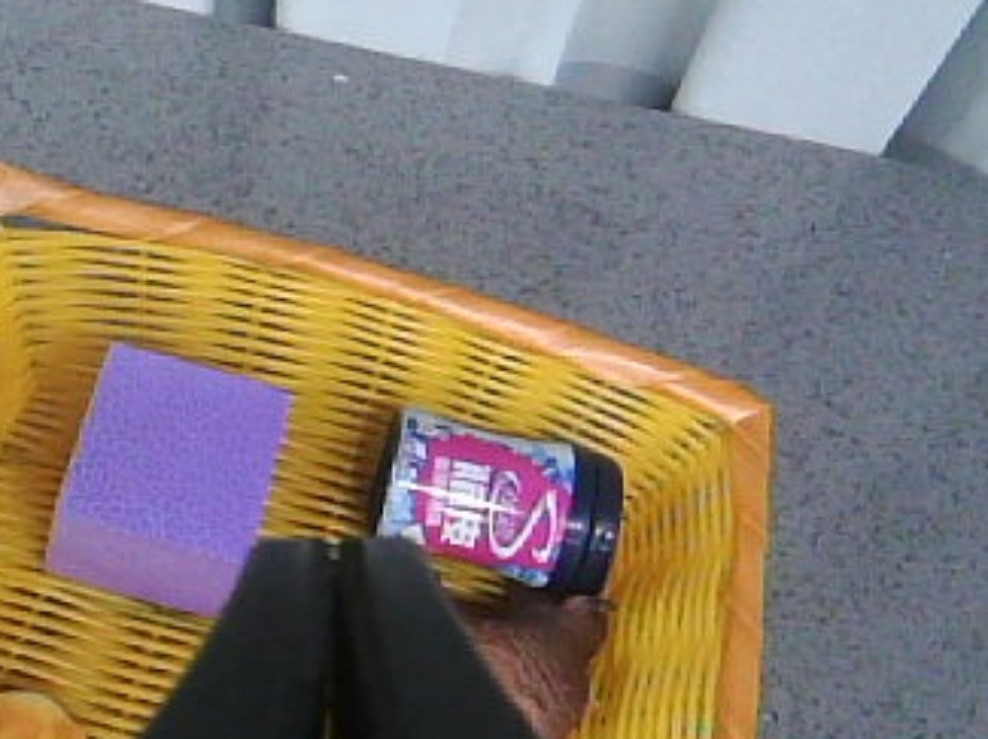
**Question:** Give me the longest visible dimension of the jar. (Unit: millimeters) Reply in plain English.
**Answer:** Maybe 80 mm.

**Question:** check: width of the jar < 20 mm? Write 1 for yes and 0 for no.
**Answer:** 0

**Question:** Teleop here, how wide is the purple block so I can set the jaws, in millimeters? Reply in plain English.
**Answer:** Somewhere near 58 mm.

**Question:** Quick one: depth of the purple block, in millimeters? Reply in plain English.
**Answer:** It's roughly 452 mm from the lens.

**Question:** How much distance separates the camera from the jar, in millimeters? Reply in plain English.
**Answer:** 486 mm.

